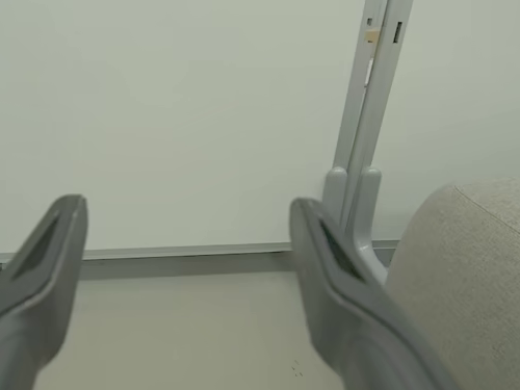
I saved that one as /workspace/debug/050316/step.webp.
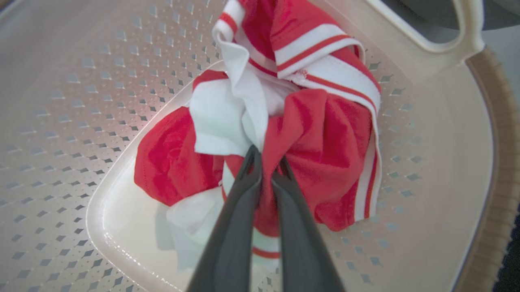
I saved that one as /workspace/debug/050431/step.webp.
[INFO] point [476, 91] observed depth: 4 in
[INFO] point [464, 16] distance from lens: 4 in
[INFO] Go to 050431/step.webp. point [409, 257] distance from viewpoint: 5 in
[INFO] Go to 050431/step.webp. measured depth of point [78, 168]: 5 in
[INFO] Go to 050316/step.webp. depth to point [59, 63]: 28 in
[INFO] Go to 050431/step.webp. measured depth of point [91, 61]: 4 in
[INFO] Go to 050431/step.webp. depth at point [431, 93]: 5 in
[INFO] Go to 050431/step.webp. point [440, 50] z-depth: 4 in
